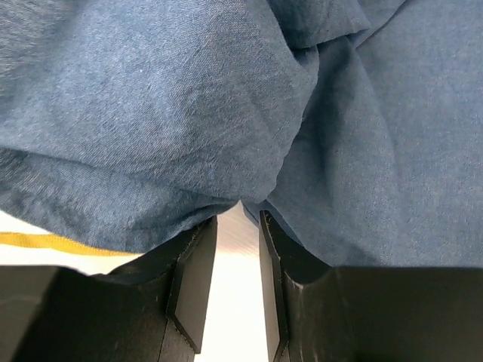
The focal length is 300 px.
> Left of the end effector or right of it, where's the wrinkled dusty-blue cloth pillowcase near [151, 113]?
left
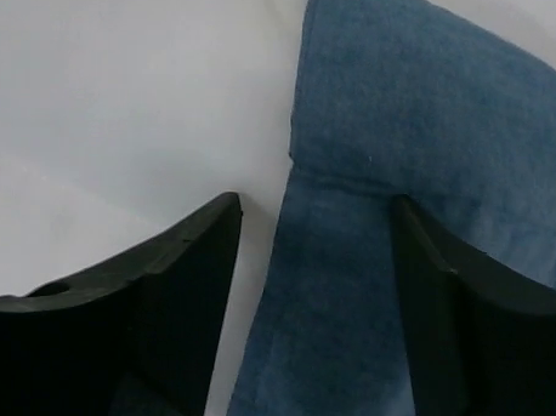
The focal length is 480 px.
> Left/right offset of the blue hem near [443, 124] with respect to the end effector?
4.1 cm to the right
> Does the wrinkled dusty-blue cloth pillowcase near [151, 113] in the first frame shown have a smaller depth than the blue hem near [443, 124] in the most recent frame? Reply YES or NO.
YES
